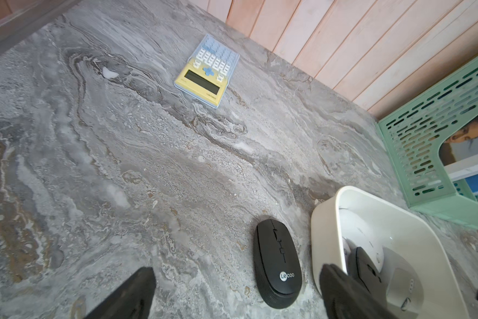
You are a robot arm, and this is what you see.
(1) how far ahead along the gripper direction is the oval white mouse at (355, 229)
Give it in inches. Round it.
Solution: 7
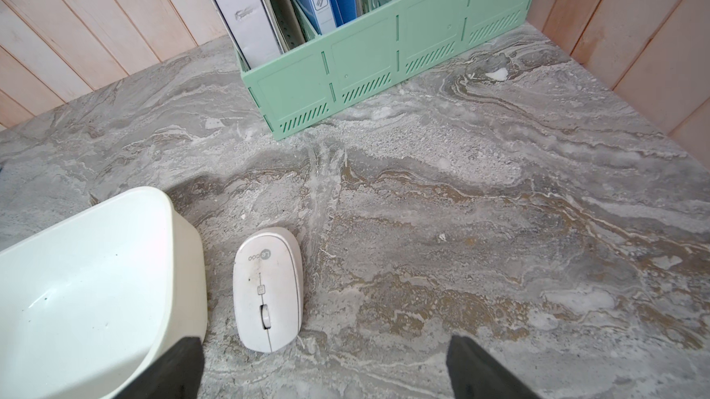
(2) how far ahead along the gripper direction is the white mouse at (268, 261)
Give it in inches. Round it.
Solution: 5
